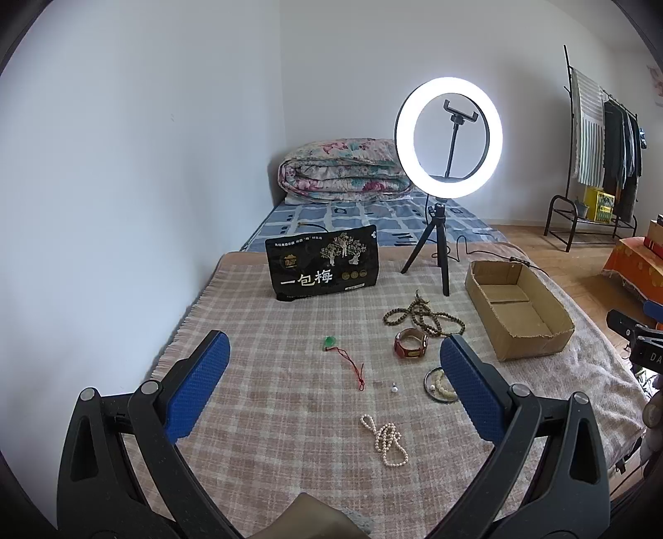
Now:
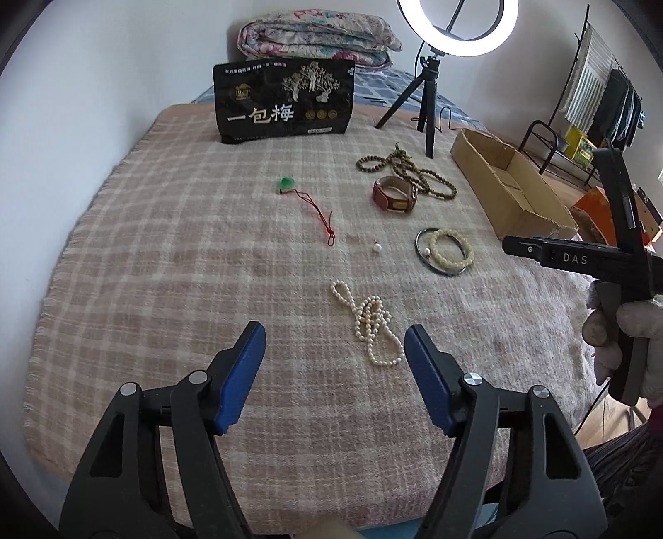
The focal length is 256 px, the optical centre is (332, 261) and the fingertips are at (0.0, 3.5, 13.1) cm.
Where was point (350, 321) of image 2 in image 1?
[372, 440]
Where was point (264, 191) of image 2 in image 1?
[313, 348]
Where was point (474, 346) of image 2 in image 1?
[464, 450]
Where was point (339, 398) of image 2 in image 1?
[362, 485]
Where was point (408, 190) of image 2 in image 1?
[422, 338]
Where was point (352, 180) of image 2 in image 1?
[379, 334]
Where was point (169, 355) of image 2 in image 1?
[249, 457]
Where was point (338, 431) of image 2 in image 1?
[359, 505]
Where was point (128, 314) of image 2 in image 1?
[217, 429]
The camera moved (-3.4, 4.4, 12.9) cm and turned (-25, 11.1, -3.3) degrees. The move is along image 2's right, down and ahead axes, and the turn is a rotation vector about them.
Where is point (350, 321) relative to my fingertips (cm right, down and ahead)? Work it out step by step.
Same point in image 1: (372, 440)
Lens distortion: too large to triangulate
Estimated depth: about 21.9 cm
Right of the camera: about 1.6 cm
Down from the camera: about 5.3 cm
From the fingertips = (right, down, depth) - fingertips = (1.6, 5.3, 21.9) - (0.0, 3.5, 13.1) = (1.6, 1.8, 8.8) cm
Between the fingers? no
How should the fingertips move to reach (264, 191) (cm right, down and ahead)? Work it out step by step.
Same point in image 1: (313, 348)
Lens distortion: too large to triangulate
Estimated depth: about 30.7 cm
Right of the camera: about -8.6 cm
Down from the camera: about -8.8 cm
From the fingertips = (right, down, depth) - fingertips = (-8.6, -8.8, 30.7) - (0.0, 3.5, 13.1) = (-8.6, -12.3, 17.6) cm
Between the fingers? no
